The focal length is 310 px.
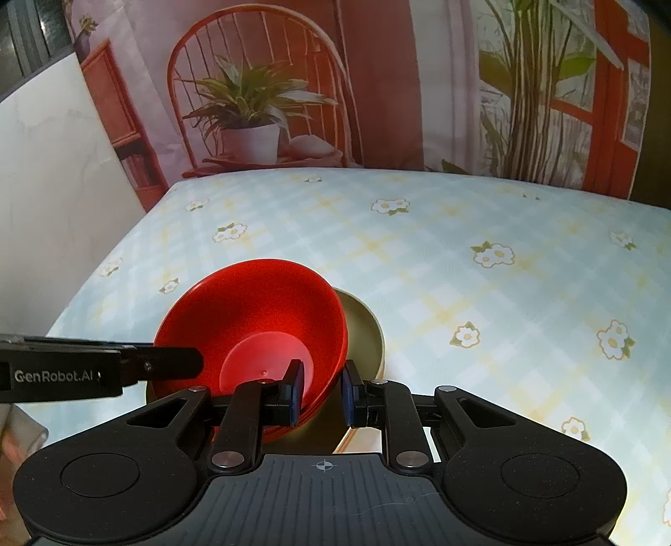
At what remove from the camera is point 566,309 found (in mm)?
216

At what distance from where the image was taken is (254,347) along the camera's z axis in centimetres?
19.5

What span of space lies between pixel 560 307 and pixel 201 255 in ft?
1.297

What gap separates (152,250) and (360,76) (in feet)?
1.372

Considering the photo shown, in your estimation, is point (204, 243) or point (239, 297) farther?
point (204, 243)

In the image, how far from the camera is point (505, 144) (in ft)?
1.298

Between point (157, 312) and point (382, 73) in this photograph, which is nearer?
point (157, 312)

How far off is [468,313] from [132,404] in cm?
30.7

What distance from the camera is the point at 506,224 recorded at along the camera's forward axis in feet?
0.998

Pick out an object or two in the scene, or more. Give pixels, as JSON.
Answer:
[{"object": "white wall", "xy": [50, 189]}]

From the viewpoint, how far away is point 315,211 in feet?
1.260

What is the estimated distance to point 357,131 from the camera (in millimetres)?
496

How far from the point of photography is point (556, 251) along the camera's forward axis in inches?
10.31

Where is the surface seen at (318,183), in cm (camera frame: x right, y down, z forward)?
(-0.6, -16.2, 44.1)

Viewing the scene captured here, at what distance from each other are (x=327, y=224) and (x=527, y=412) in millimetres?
283

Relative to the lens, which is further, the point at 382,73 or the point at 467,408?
the point at 382,73

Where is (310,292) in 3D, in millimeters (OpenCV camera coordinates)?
(-6, -1, 175)

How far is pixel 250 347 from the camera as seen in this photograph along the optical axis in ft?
0.643
